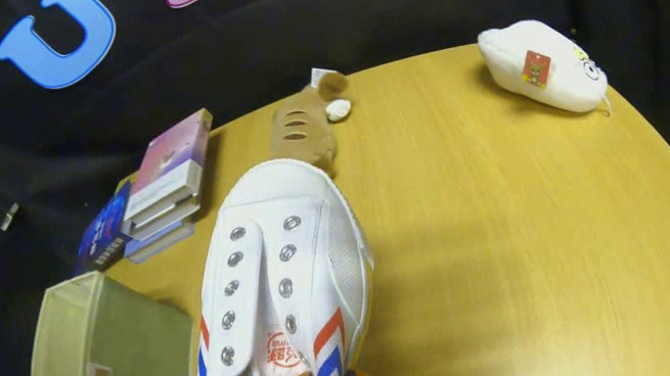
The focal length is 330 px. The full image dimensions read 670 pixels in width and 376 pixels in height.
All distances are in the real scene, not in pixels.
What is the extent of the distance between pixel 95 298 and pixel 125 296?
0.139ft

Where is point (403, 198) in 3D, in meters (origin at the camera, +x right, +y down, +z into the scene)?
(0.083, 0.014, 0.405)

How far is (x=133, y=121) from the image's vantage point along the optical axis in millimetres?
746

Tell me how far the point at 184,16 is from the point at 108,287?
1.982ft

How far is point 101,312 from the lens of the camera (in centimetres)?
28.3

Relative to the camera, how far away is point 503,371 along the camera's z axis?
22.3 cm

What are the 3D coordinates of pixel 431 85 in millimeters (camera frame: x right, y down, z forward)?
(163, -210, 544)

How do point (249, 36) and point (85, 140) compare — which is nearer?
point (249, 36)

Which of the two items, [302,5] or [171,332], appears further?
[302,5]

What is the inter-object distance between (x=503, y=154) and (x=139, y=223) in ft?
1.90

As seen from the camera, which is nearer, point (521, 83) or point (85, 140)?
point (521, 83)

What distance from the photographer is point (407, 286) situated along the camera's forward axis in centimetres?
32.5

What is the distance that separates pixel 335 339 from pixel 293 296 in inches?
1.13

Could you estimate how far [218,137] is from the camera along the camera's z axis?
76.0 centimetres

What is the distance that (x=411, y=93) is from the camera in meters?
0.55

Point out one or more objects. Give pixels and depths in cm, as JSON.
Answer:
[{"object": "counter", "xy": [542, 272], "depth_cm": 27.0}, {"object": "green storage box", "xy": [113, 369], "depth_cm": 25.2}, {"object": "brown plush toy", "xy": [302, 127], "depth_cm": 49.7}, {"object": "white pouch", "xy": [542, 66], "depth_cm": 32.6}]

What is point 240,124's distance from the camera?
75.6 cm

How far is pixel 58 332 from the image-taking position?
1.094 feet
